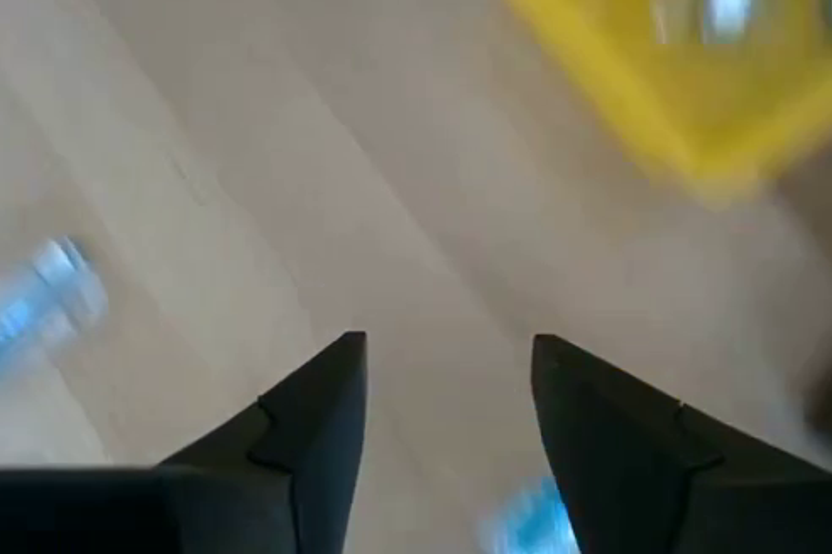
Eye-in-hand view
Is the yellow basket at pixel column 722, row 112 left or right of the robot hand?
right
Seen from my wrist camera, is the yellow basket at pixel column 722, row 112 above or below my line, and how far? A rough figure will do. Write numbers in words.
up by forty millimetres
depth from camera for the yellow basket at pixel column 722, row 112
A rough figure will do. Write numbers in words.
one hundred seventy-two millimetres
